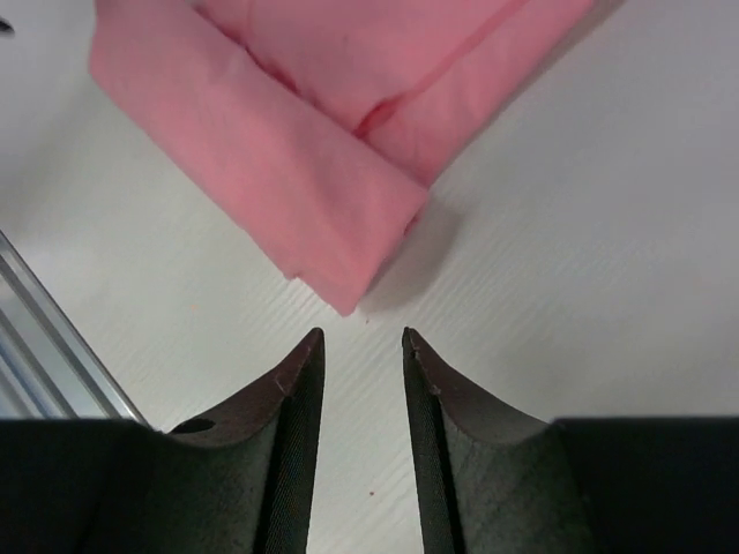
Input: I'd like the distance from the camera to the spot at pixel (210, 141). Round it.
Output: 9 inches.
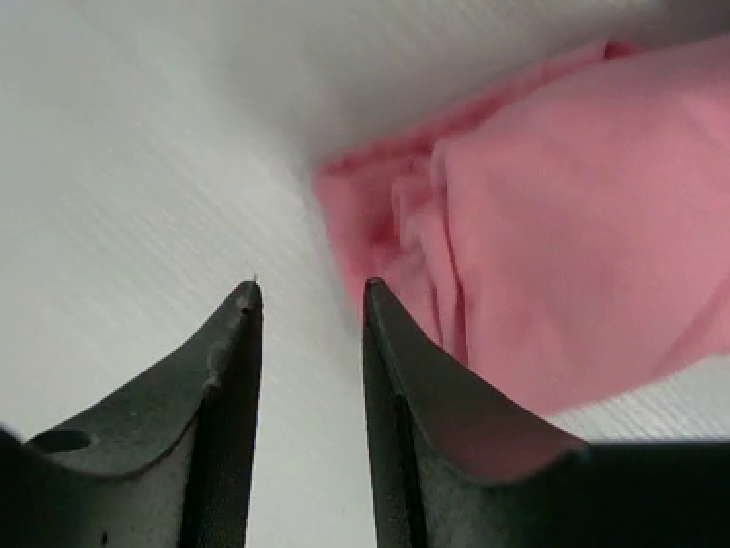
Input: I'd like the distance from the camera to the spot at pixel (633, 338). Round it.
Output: 8 inches.
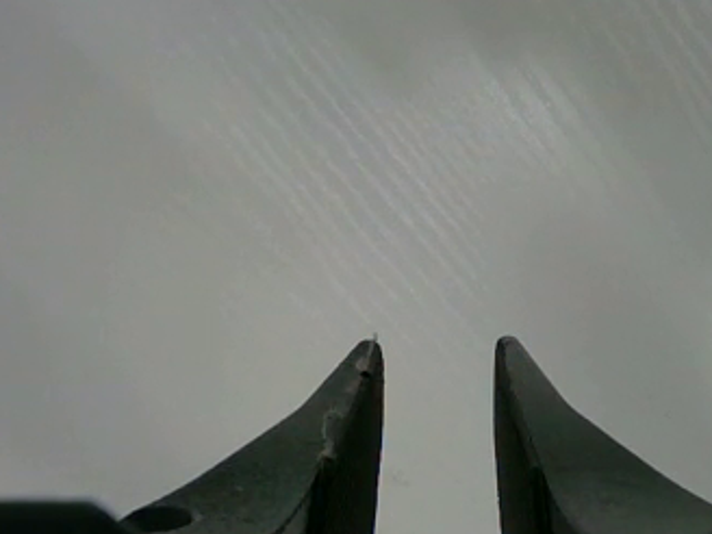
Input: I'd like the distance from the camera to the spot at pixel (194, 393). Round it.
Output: 11 inches.
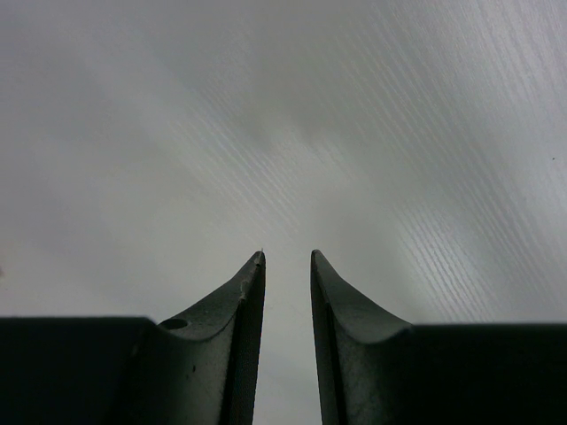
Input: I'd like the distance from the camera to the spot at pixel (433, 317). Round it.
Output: 11 inches.
